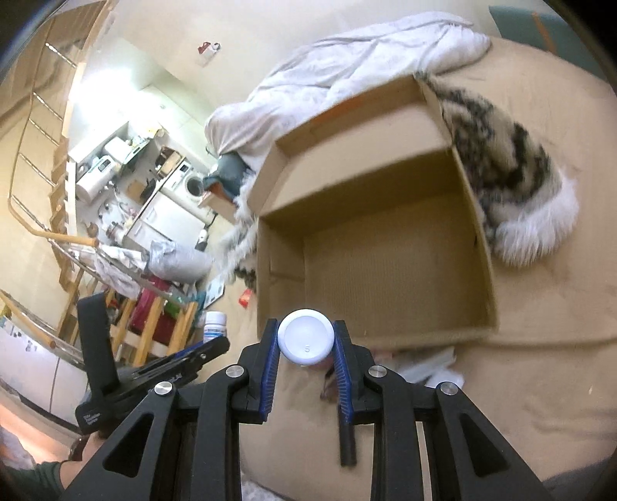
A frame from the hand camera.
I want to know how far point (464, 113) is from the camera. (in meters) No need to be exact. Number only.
0.21
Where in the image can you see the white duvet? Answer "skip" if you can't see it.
(347, 69)
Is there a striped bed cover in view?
nope
